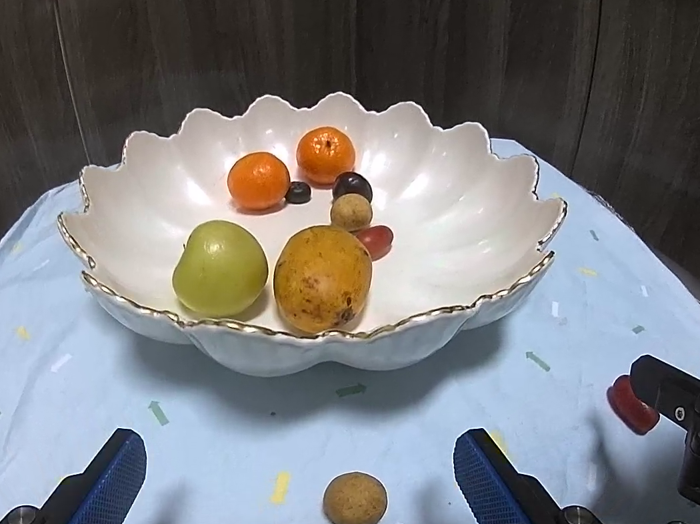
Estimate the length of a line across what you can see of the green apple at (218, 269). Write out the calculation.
Physical size: about 4.3 cm
Opposite edges: (182, 253), (262, 289)
Size in pixels = sqrt((262 - 182)^2 + (289 - 253)^2) = 88 px
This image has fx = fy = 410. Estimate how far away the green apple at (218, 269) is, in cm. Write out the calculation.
Distance from the camera = focal length * physical size / size in pixels = 410 * 4.3 / 88 = 20.0 cm
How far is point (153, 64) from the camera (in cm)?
40.5
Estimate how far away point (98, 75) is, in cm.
37.0
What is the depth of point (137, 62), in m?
0.391
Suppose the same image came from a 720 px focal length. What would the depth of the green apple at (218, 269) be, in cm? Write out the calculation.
Distance from the camera = focal length * physical size / size in pixels = 720 * 4.3 / 88 = 35.2 cm
